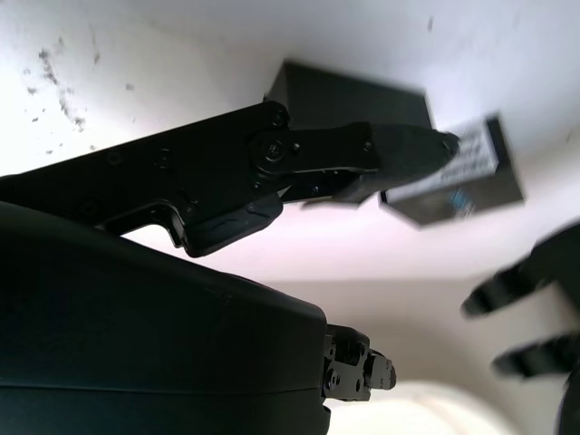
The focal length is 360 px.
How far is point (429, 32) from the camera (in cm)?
16.8
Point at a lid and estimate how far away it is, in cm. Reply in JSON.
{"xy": [461, 182], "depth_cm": 24.1}
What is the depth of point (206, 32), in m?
0.158
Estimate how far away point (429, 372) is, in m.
1.010
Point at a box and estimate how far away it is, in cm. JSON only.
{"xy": [348, 95], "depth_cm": 18.2}
